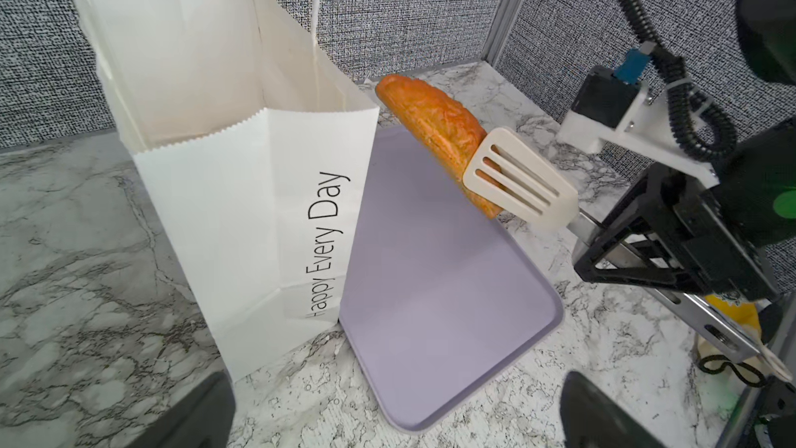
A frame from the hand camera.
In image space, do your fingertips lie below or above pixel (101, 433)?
above

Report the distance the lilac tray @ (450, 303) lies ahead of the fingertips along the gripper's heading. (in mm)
251 mm

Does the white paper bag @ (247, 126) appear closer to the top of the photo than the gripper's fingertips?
yes

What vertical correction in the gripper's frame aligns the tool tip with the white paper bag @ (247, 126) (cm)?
5.0 cm up

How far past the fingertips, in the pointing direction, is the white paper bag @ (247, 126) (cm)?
8.1 cm

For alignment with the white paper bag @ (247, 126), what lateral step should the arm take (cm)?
6.1 cm to the left

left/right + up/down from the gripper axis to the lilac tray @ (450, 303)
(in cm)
7.3 cm to the right, then 20.1 cm down

